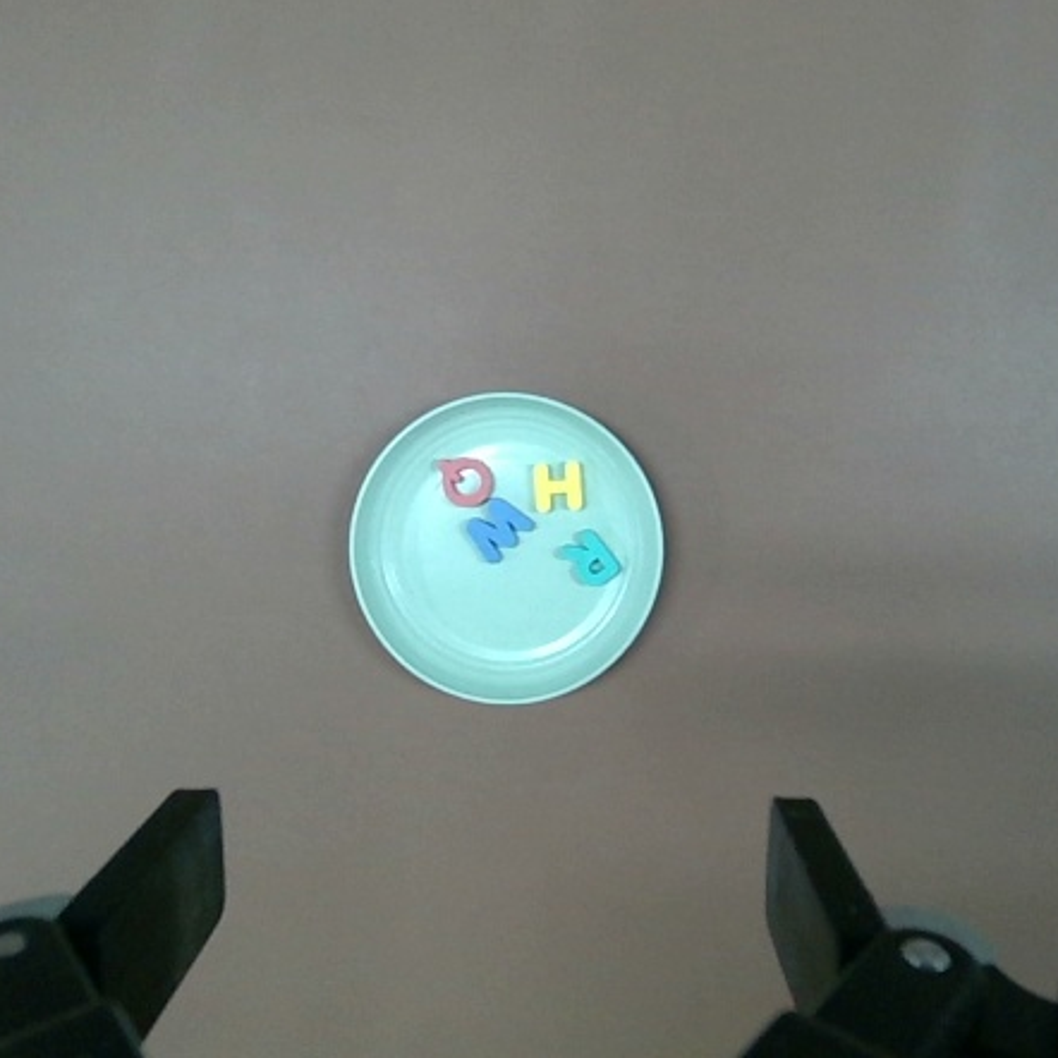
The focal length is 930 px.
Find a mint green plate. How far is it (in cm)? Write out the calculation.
Location: (518, 628)
Edges: (350, 548), (661, 548)
Apparent size = 661 - 350 = 311 px
Physical size: about 19.9 cm
Depth = focal length * physical size / apparent size = 930 * 19.9 / 311 = 59.5 cm
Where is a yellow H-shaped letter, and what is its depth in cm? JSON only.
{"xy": [544, 484], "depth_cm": 60.7}
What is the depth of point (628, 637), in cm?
59.3
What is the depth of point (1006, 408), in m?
0.608
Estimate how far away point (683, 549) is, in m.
0.616
